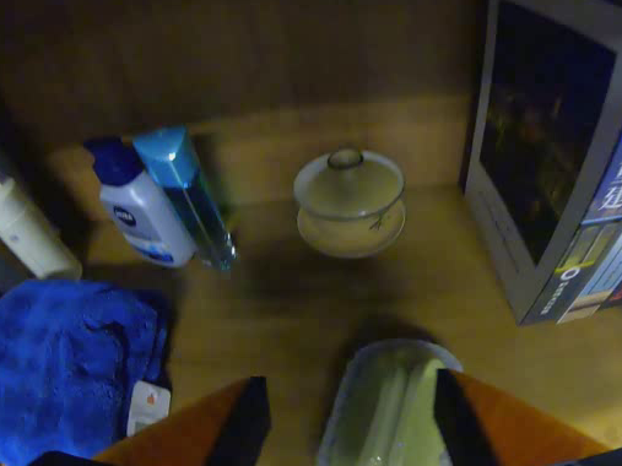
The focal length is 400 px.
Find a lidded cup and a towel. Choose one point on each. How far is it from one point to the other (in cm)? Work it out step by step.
Lidded cup: at (347, 199), depth ≈ 29.2 cm
Towel: at (63, 372), depth ≈ 18.8 cm
Offset across the image ≈ 21.9 cm
Depth offset = 29.2 - 18.8 = 10.4 cm
Straight-line distance = sqrt(offset across the image^2 + depth offset^2) = sqrt(21.9^2 + 10.4^2) = 24.2 cm
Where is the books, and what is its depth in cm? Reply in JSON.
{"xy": [620, 161], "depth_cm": 15.0}
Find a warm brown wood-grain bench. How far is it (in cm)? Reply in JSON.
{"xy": [290, 321], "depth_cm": 29.5}
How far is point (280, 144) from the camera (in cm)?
34.5
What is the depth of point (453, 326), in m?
0.28
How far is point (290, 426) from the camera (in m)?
0.23
